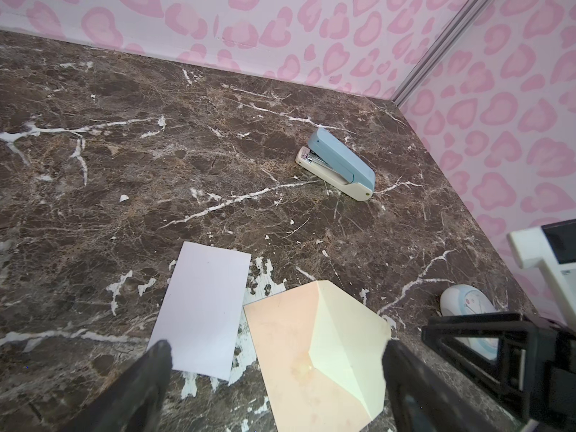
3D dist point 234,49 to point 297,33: 14 centimeters
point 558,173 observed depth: 54 centimeters
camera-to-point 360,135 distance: 59 centimeters
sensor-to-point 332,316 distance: 33 centimeters
